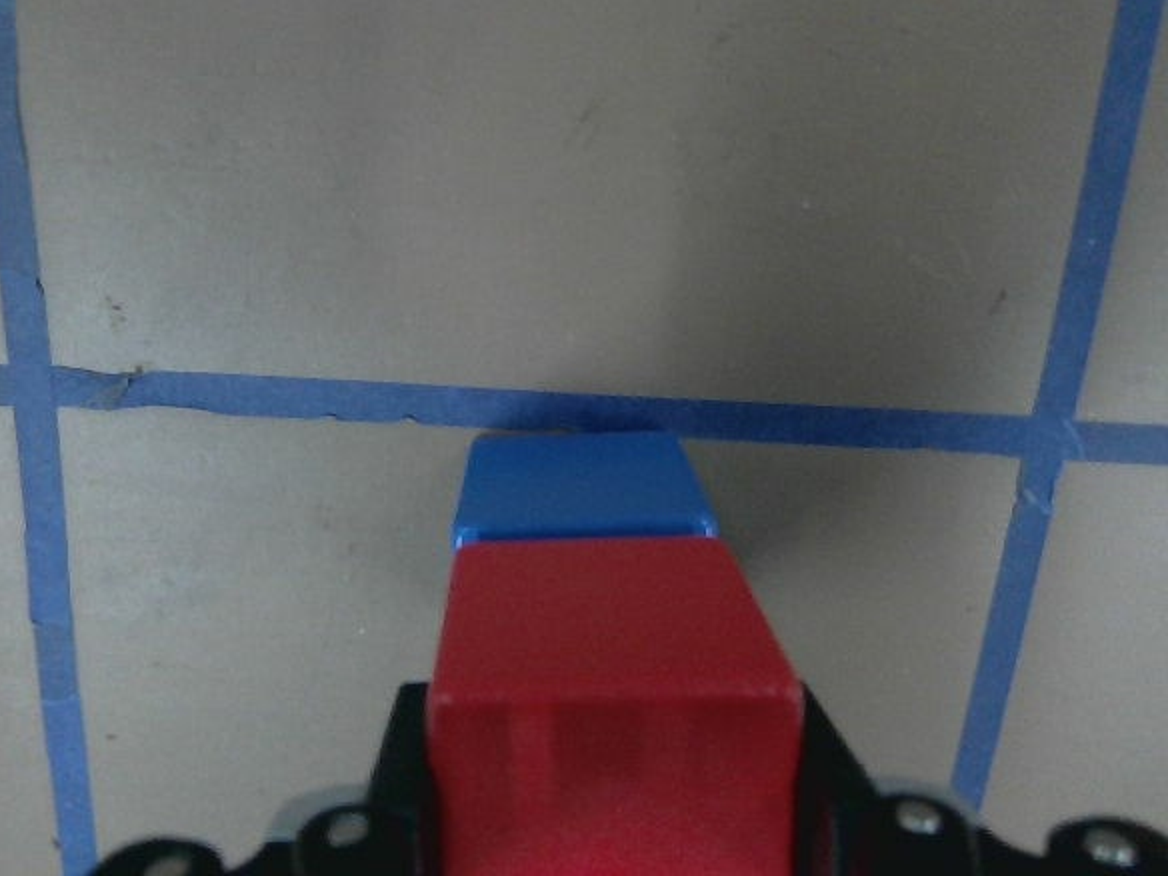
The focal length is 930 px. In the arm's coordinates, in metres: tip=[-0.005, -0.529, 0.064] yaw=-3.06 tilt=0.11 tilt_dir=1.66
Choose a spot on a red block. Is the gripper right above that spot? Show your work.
Red block: pixel (615, 711)
Where the gripper would land: (600, 730)
Offset right in the picture ≈ 0.000 m
Offset up in the picture ≈ 0.023 m
Picture right, in the arm's axes = (cos(yaw), sin(yaw)) = (cos(-3.06), sin(-3.06)) = (-0.997, -0.082)
Picture up, in the arm's axes = (-sin(yaw), cos(yaw)) = (0.082, -0.997)
Move = offset right × picture right + offset up × picture up = 0.000 × (-0.997, -0.082) + 0.023 × (0.082, -0.997) = (0.002, -0.023) m
Target = tip + move = (-0.005, -0.529) + (0.002, -0.023) = (-0.003, -0.552) m
Distance to move = √(0.002² + (-0.023)²) = 0.023 m
Lined up (within 0.02 m)? 0.023 ≥ 0.02, so no
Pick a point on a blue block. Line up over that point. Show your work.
Blue block: pixel (605, 485)
Where the gripper would land: (600, 730)
Offset right in the picture ≈ 0.004 m
Offset up in the picture ≈ 0.033 m
Picture right, in the arm's axes = (cos(yaw), sin(yaw)) = (cos(-3.06), sin(-3.06)) = (-0.997, -0.082)
Picture up, in the arm's axes = (-sin(yaw), cos(yaw)) = (0.082, -0.997)
Move = offset right × picture right + offset up × picture up = 0.004 × (-0.997, -0.082) + 0.033 × (0.082, -0.997) = (-0.001, -0.033) m
Target = tip + move = (-0.005, -0.529) + (-0.001, -0.033) = (-0.006, -0.562) m
Distance to move = √((-0.001)² + (-0.033)²) = 0.033 m
Already lined up (within 0.02 m)? 0.033 ≥ 0.02, so no
